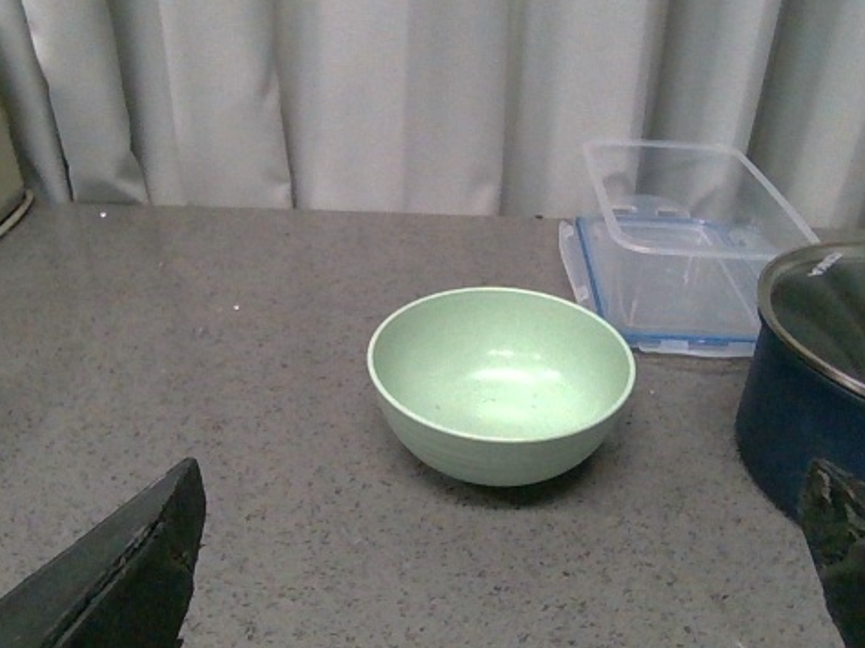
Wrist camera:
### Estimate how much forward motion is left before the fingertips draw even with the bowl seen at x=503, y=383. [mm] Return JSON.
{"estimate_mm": 274}

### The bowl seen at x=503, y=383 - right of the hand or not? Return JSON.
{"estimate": true}

